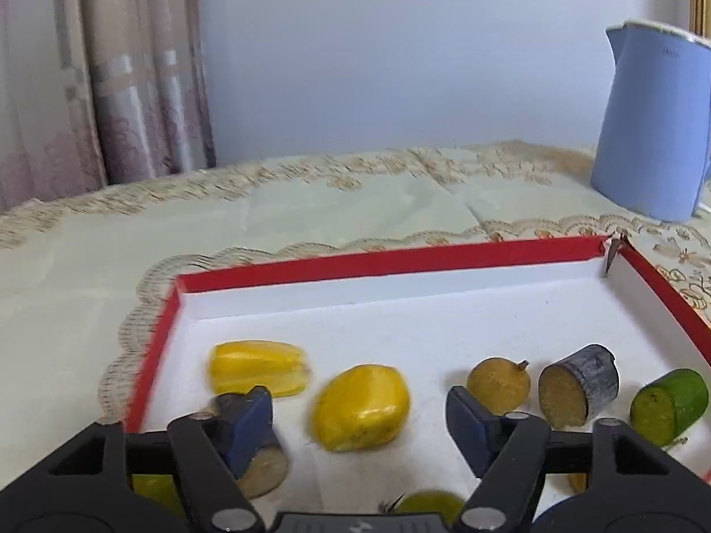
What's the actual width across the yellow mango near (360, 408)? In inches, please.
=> I'd say 1.8 in.
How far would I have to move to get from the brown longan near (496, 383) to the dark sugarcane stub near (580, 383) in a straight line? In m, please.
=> The distance is about 0.040 m.
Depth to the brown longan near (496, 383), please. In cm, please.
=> Maybe 18.9 cm.
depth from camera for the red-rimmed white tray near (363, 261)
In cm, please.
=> Roughly 26.6 cm from the viewpoint.
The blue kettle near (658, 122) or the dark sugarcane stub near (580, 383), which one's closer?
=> Closer: the dark sugarcane stub
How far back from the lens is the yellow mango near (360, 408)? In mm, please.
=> It's roughly 178 mm from the lens.
